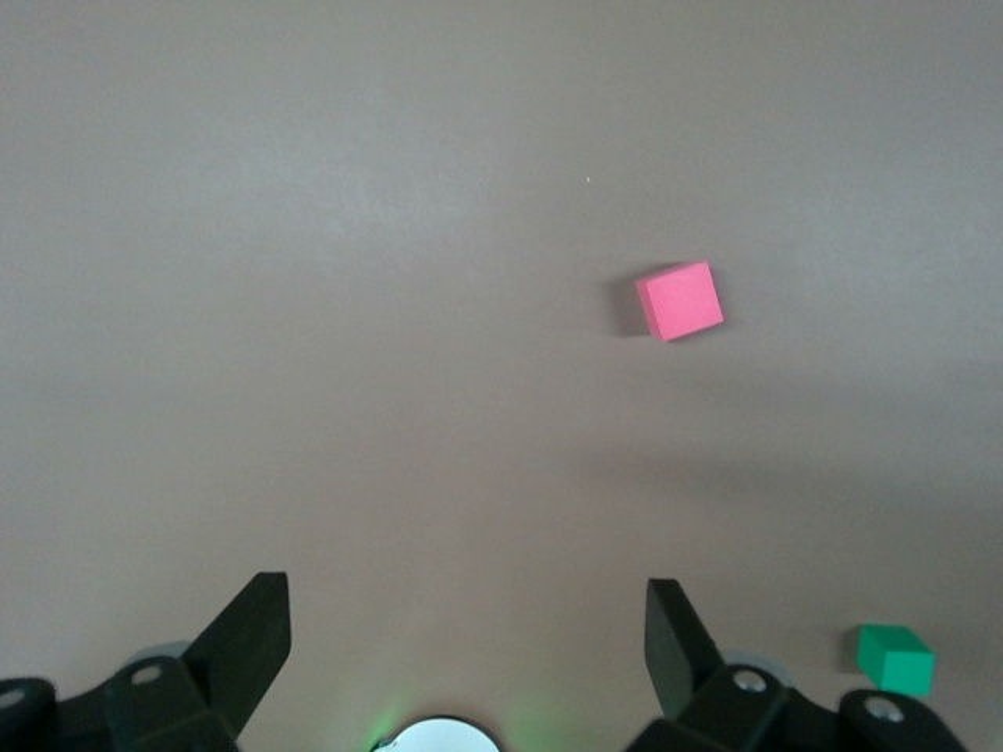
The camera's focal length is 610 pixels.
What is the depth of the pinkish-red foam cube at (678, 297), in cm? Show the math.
True size ~ 6.3 cm
Edge pixels: (670, 268), (689, 332)
Apparent size = sqrt((689 - 670)**2 + (332 - 268)**2) = 67 px
Depth = focal length * true size / apparent size = 610 * 6.3 / 67 = 57.4 cm
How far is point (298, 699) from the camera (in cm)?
73.5
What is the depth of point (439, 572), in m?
0.694
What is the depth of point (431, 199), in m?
0.618
